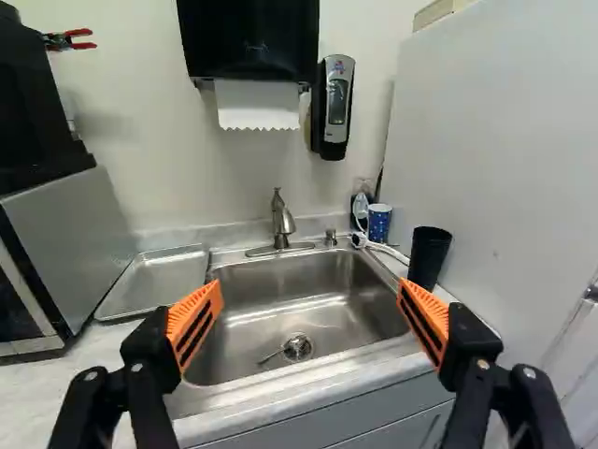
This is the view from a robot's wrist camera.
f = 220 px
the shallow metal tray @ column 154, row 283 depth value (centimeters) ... 68
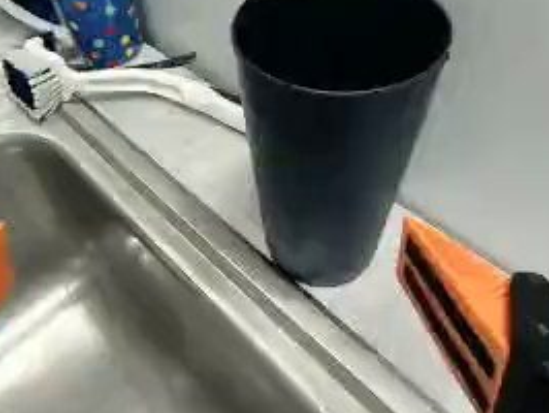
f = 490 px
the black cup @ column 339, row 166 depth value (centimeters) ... 22
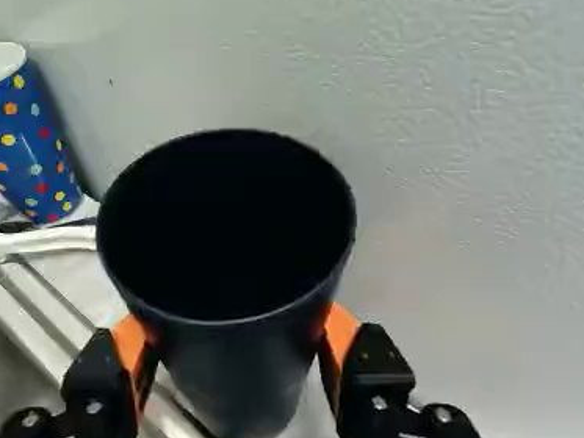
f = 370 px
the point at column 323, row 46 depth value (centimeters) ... 14
